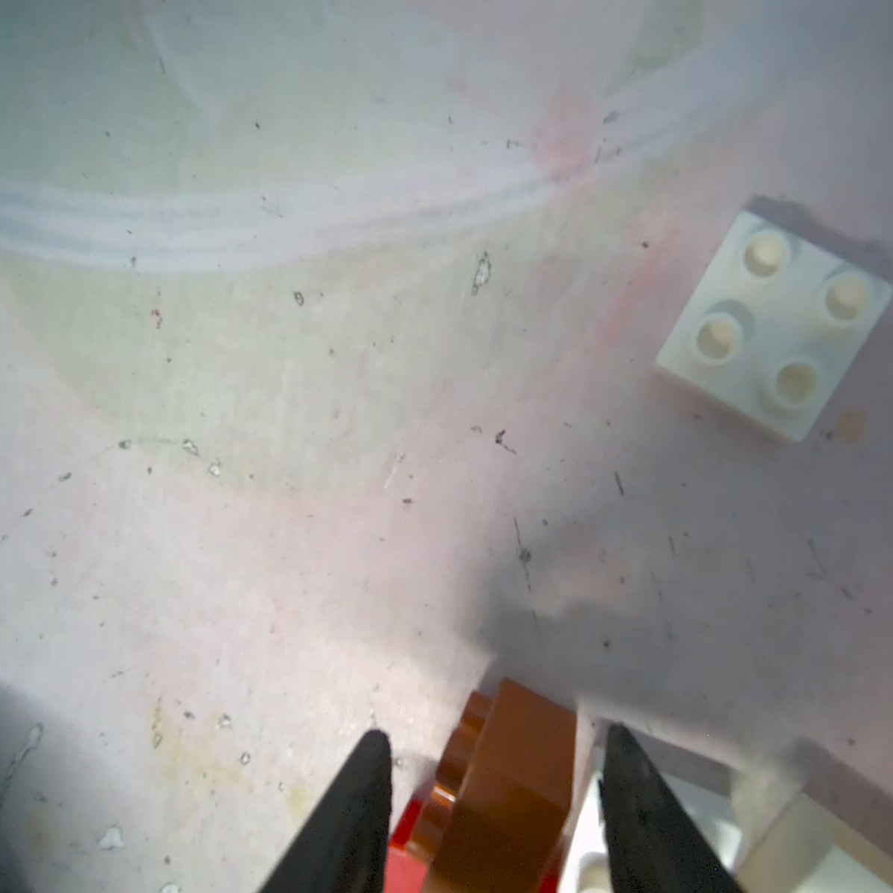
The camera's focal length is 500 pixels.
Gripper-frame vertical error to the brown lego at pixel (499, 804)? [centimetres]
Down 0.5 cm.

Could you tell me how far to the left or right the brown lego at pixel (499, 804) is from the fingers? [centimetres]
Right 0.3 cm.

